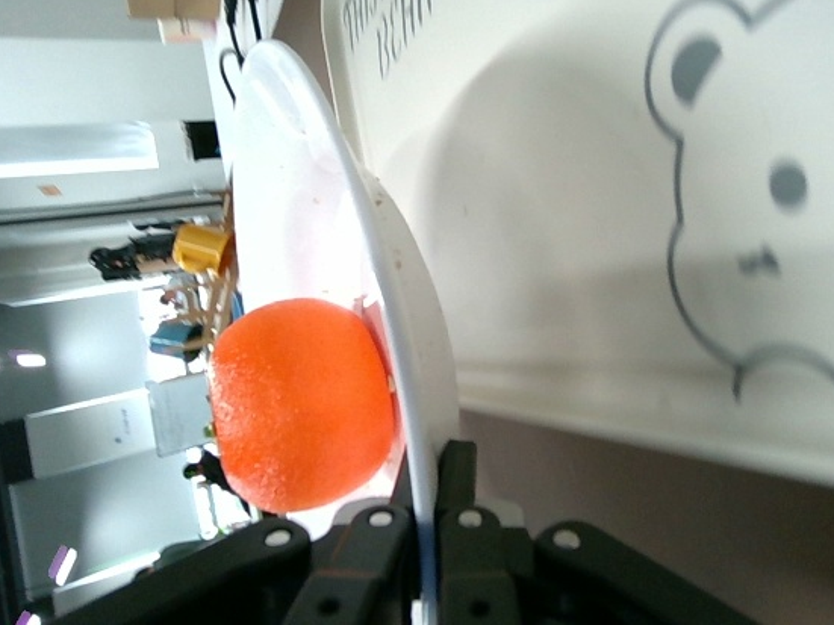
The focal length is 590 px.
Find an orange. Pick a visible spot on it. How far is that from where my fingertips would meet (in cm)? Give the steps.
Where the fingertips would meet: at (443, 477), depth: about 16.4 cm
Orange: at (298, 379), depth: about 18.0 cm
Ahead = object depth - fingertip depth = 18.0 - 16.4 = 1.6 cm
Right of the fingertips: about -4.6 cm
Down from the fingertips: about -2.4 cm
Distance = sqrt(ahead^2 + right^2 + down^2) = sqrt(1.6^2 + (-4.6)^2 + (-2.4)^2) = 5.4 cm
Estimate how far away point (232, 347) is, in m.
0.186
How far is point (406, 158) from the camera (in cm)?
31.4
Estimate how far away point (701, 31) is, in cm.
14.1
